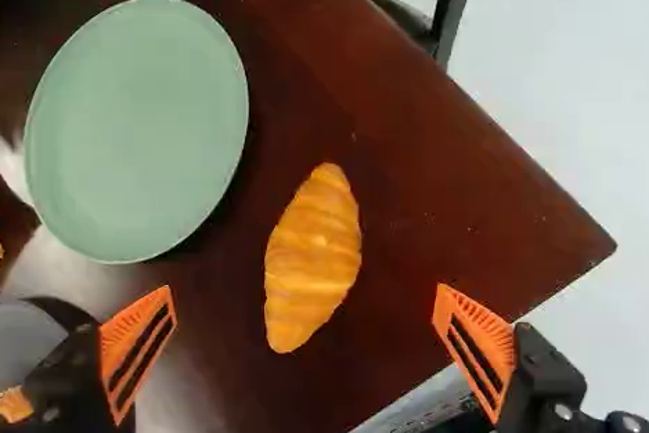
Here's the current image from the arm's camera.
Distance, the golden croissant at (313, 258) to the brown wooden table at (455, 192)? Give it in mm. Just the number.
116
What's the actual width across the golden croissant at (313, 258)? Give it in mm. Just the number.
69
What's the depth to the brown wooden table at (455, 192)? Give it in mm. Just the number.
242
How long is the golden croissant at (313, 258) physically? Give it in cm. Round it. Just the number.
12
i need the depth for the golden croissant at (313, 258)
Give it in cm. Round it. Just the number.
22
